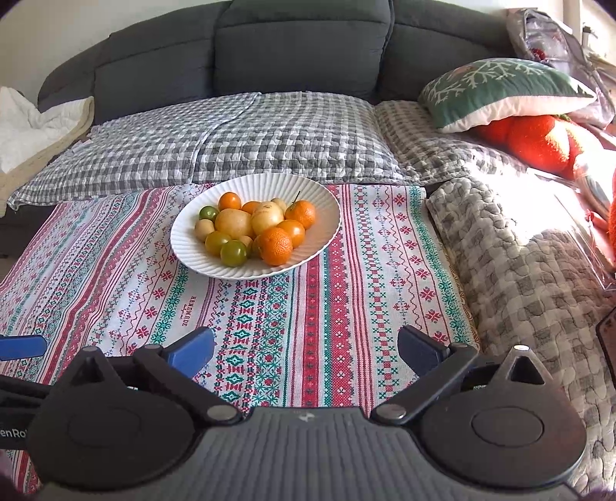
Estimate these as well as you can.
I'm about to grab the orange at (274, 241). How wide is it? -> About 3.3 cm.
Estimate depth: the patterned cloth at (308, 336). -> Its depth is about 26.4 cm.
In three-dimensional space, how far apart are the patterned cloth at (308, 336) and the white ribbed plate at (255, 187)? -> Around 24.3 cm, point to point.
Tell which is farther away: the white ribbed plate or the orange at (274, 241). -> The farther one is the white ribbed plate.
